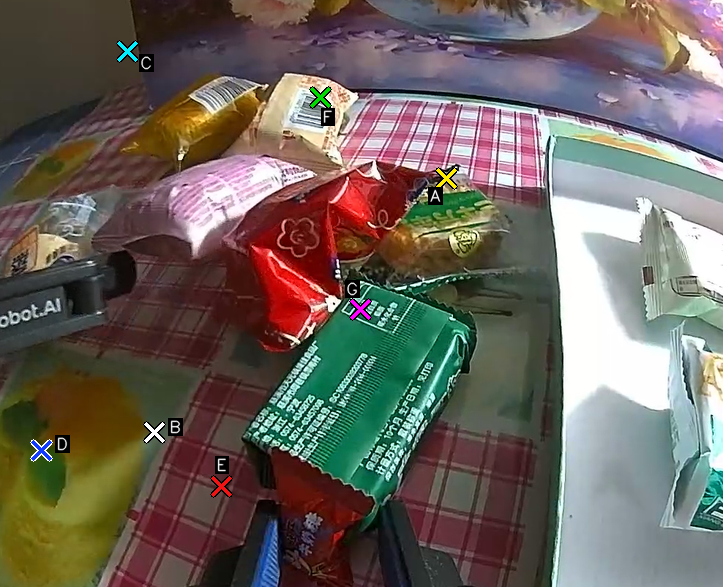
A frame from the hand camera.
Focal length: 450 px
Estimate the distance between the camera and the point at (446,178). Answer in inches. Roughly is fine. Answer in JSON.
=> {"result_in": 8}
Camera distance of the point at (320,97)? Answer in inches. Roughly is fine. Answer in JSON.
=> {"result_in": 10}
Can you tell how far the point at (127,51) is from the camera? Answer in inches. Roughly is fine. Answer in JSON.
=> {"result_in": 19}
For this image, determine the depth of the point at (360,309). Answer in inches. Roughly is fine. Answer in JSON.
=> {"result_in": 6}
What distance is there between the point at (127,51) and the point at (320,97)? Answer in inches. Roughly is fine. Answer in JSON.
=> {"result_in": 16}
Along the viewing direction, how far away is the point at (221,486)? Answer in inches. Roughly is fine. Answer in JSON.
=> {"result_in": 5}
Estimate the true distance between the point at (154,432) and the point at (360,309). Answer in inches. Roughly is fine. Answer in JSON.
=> {"result_in": 4}
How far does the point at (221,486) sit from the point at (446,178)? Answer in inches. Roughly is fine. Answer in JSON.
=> {"result_in": 6}
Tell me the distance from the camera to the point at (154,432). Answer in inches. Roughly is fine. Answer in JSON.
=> {"result_in": 6}
